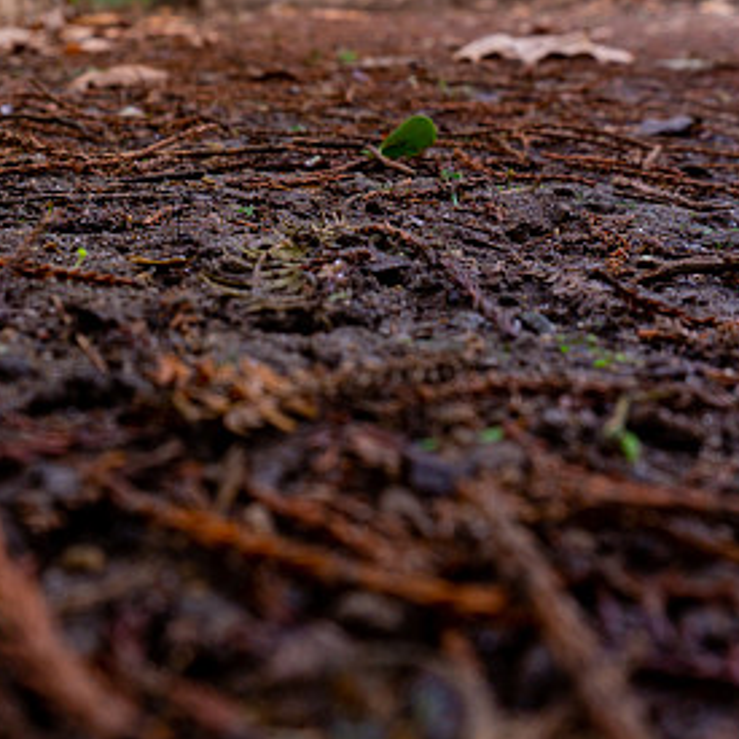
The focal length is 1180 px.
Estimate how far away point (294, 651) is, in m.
0.255
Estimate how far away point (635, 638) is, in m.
0.258
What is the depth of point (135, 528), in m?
0.277
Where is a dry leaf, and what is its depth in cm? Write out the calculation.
Location: (541, 49)
Edge pixels: (458, 49), (635, 57)
Size in the image = √((635 − 458)² + (57 − 49)²) = 177 px
Actual size ≈ 12.0 cm
Distance = focal length × actual size / size in the image = 1180 × 12.0 / 177 = 80.0 cm
